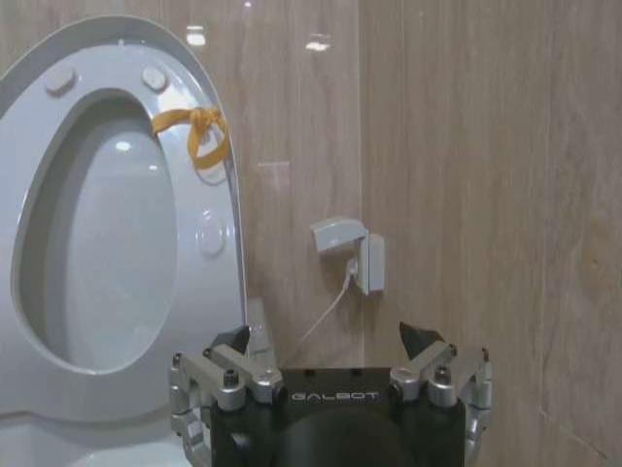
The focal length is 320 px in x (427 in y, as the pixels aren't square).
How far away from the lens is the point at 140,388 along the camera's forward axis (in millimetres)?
408

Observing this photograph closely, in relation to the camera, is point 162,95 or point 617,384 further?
point 162,95

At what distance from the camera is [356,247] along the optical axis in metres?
0.712

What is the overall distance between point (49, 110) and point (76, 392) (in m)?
0.300

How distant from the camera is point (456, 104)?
434 mm

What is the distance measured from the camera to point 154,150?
0.487 metres

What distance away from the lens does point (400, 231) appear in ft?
1.988

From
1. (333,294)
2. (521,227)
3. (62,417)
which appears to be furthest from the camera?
(333,294)

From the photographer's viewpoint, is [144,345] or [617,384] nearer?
[617,384]

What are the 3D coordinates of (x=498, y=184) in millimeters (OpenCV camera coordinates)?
(213, -47, 357)

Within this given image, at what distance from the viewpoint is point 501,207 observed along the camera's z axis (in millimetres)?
353

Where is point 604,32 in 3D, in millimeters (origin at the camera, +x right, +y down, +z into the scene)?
(232, -123, 247)

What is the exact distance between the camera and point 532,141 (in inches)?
12.26

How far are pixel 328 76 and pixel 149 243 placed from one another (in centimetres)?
49.2

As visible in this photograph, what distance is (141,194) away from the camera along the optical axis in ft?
1.581

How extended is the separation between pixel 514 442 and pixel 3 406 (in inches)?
23.85

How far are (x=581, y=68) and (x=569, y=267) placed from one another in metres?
0.128
